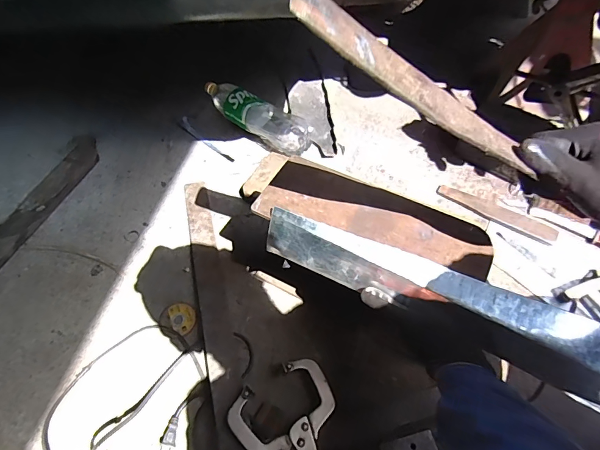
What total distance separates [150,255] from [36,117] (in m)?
0.542

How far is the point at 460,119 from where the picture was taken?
32.5 centimetres

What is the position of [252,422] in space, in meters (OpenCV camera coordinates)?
(-0.075, 0.309, 0.592)

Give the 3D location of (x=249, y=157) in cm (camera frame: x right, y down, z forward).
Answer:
(-12.6, -16.6, 93.1)

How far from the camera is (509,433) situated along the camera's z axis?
320 millimetres

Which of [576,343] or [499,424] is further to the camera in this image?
[576,343]

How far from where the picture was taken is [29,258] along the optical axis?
793 mm

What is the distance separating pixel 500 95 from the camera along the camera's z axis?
0.959 m

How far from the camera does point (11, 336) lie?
0.710 metres

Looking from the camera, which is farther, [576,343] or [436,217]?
[436,217]

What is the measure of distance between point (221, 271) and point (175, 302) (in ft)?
0.338

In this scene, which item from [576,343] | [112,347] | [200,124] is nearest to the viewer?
[576,343]

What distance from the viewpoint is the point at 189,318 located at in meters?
0.712

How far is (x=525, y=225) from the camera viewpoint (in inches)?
31.81

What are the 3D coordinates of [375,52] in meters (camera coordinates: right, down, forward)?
(0.060, -0.137, 0.300)

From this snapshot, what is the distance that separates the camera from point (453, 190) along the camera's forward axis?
0.867 m

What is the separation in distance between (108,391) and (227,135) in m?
0.631

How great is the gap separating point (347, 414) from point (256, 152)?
623 mm

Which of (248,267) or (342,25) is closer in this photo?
(342,25)

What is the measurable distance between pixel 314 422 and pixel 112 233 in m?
0.573

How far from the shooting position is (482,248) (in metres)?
0.498

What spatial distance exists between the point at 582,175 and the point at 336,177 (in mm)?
312

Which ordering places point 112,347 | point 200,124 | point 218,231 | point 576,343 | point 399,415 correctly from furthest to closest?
point 200,124
point 218,231
point 112,347
point 399,415
point 576,343
